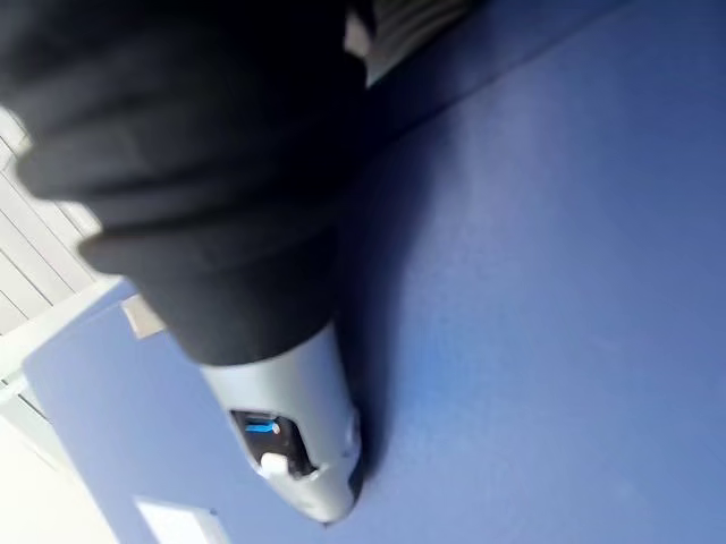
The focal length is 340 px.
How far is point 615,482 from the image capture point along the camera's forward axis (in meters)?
0.158
